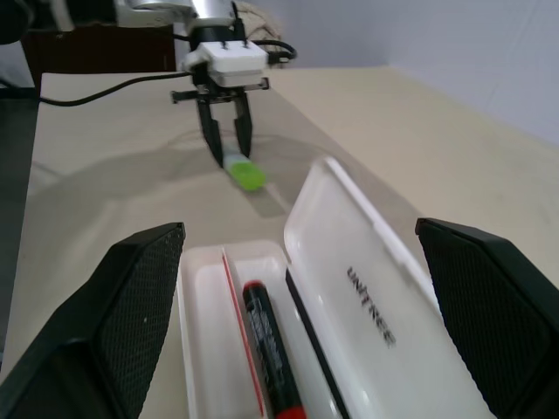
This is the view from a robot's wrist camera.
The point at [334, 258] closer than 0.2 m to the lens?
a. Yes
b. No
b
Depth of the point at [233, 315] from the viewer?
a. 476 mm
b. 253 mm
b
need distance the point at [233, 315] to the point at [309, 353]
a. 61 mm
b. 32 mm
a
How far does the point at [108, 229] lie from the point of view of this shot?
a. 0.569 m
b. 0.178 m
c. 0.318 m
c
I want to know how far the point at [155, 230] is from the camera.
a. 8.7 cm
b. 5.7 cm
a
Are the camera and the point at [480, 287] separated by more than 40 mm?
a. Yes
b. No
a
